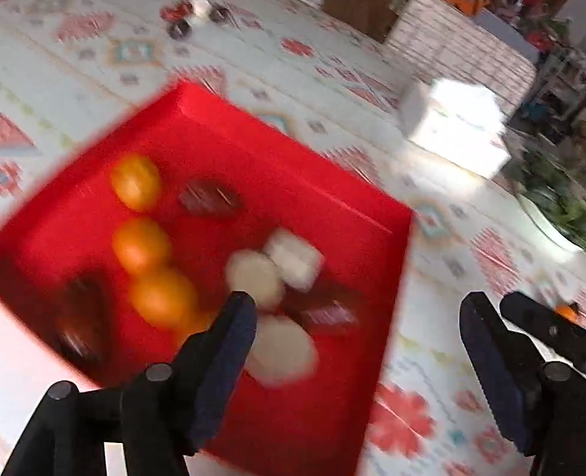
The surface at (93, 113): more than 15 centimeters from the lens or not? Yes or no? yes
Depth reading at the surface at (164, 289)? 18.6 centimeters
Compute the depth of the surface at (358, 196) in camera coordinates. 30.7 centimeters
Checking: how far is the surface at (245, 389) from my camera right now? 20.0 centimeters
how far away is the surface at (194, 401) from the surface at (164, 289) 12.0 centimeters
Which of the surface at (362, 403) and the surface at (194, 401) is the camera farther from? the surface at (362, 403)
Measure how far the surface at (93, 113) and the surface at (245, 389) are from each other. 25.2 centimeters
